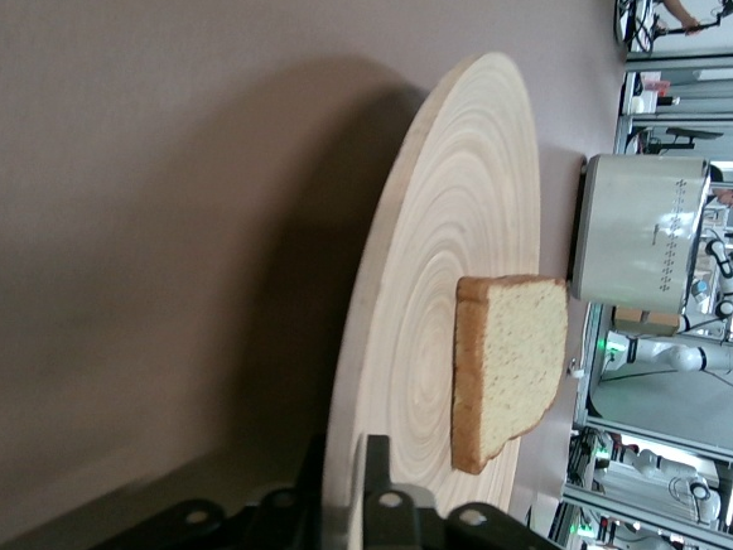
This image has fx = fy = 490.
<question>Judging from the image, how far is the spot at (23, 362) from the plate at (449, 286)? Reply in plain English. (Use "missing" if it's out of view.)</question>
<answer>Close to 199 millimeters.</answer>
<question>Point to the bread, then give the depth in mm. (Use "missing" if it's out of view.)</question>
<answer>(511, 366), 307 millimeters</answer>
